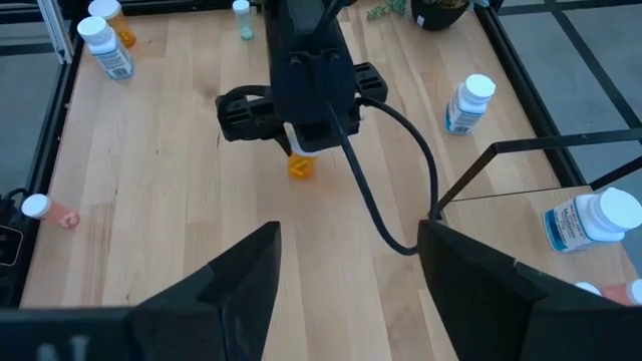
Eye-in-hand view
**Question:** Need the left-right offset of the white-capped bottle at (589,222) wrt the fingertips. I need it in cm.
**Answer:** right by 26 centimetres

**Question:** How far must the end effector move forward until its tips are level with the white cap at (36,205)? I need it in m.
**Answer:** 0.24 metres

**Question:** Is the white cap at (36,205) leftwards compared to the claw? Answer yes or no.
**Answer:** yes

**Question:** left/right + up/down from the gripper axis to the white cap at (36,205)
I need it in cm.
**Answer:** left by 34 centimetres / down by 10 centimetres

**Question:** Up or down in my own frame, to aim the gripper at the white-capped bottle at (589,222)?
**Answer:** down

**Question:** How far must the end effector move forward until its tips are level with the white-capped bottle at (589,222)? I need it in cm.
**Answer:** 19 centimetres

